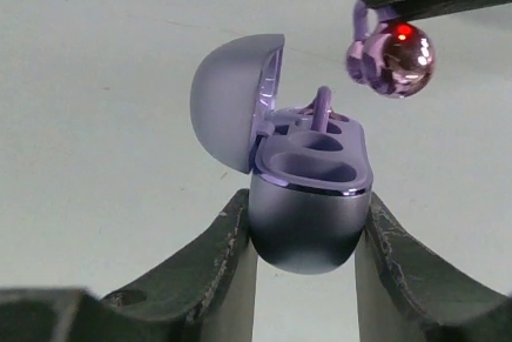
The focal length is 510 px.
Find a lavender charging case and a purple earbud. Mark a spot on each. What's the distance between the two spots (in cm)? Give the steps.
Lavender charging case: at (290, 146), depth ≈ 11.4 cm
Purple earbud: at (391, 54), depth ≈ 12.0 cm
Gap across the image ≈ 3.2 cm
Depth gap = 12.0 - 11.4 = 0.6 cm
Total distance = √(gap across the image² + depth gap²) = √(3.2² + 0.6²) = 3.3 cm
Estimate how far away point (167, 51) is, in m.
0.391
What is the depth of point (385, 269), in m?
0.088
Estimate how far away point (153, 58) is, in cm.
38.6
